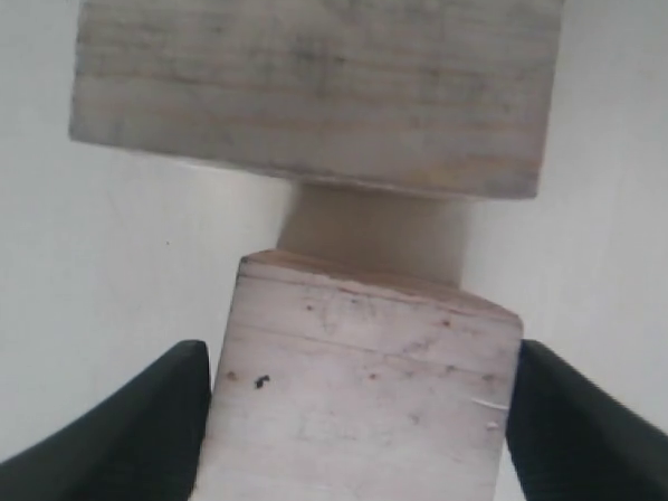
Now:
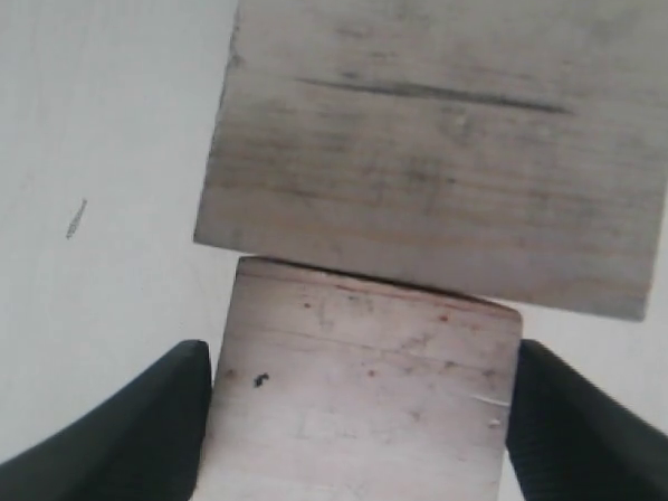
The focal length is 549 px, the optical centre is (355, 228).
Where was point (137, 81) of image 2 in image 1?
out of view
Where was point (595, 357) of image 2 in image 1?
[514, 254]
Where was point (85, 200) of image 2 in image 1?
out of view
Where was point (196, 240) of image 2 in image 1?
[73, 137]
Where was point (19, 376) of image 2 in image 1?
out of view
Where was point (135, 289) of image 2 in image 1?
[44, 216]
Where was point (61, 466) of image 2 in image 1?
on the gripper
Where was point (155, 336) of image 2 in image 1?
[71, 264]
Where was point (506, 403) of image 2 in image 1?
moved
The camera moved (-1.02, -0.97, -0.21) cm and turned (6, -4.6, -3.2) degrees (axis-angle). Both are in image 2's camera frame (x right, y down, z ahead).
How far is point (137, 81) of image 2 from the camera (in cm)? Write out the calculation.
In image 1: out of view, so can't triangulate
Depth ≈ 18.1 cm
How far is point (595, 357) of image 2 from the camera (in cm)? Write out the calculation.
In image 1: (514, 254)
Lens distortion: small
With the camera's turn undone = (514, 254) rotated by (-6, 4.6, 3.2) degrees = (562, 324)
Parallax in x = 562 - 595 = -33 px
Pixels from centre = 562 - 355 = 207 px
Depth = (focal length * move right - pixels from centre * move ahead) / parallax = (549 * (-1.02) - 207 * (-0.21)) / (-33) = (-559.98 - (-43.47)) / (-33) = -516.51 / (-33) = 15.7 cm
